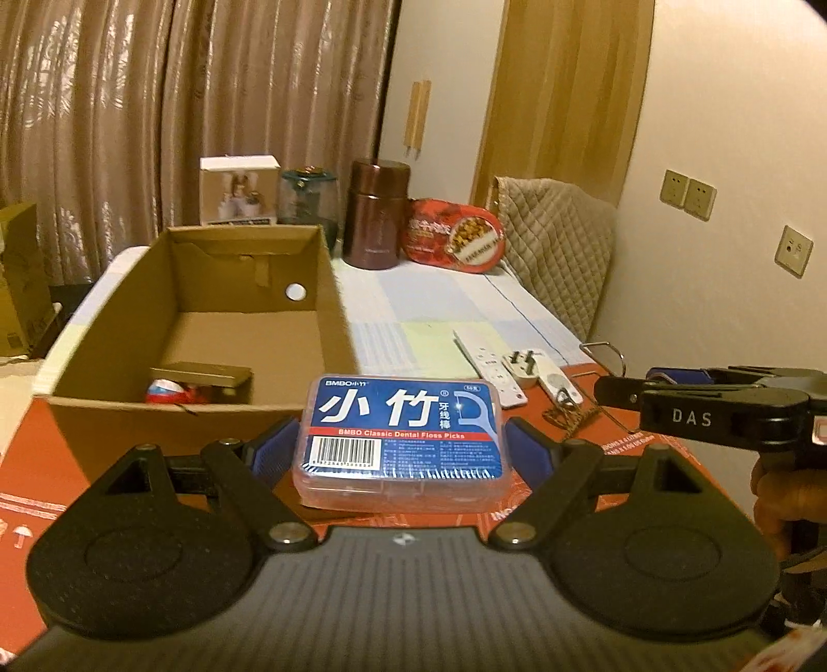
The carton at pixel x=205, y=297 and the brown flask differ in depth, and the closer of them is the carton.
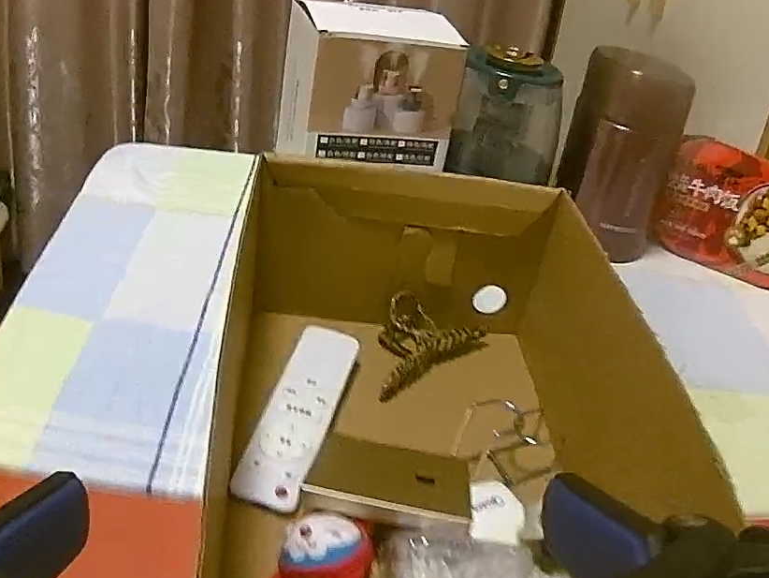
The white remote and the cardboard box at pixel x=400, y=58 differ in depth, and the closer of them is the white remote.
